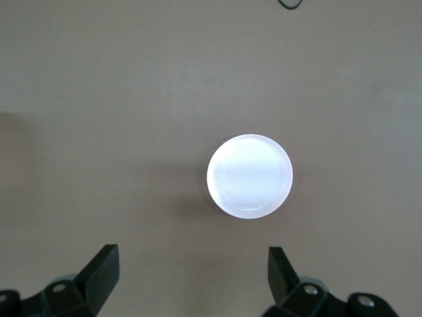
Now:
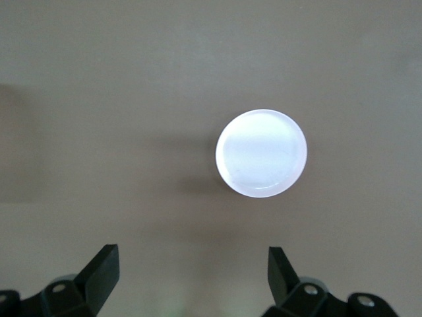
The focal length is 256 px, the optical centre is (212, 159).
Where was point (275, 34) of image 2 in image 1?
[259, 67]
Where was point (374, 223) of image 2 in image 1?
[361, 242]
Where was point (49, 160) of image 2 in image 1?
[44, 185]
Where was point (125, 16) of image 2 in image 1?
[122, 51]
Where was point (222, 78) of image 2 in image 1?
[212, 106]
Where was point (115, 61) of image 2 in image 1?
[111, 91]
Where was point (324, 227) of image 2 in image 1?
[313, 247]
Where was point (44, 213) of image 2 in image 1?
[36, 238]
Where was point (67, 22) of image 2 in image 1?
[68, 56]
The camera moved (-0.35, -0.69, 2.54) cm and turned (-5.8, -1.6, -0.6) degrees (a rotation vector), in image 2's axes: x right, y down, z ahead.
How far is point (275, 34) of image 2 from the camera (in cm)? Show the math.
Match in image 1: (259, 67)
Lens distortion: small
Corrected for the turn = (259, 67) rotated by (5.8, 1.6, 0.6) degrees = (270, 36)
Shift in x = 270 - 275 = -5 px, too small to triangulate
Estimated depth: about 48.3 cm
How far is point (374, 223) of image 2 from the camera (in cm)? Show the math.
Match in image 1: (361, 242)
Lens distortion: small
Corrected for the turn = (361, 242) rotated by (5.8, 1.6, 0.6) degrees = (366, 217)
Shift in x = 366 - 374 = -8 px, too small to triangulate
Estimated depth: about 57.4 cm
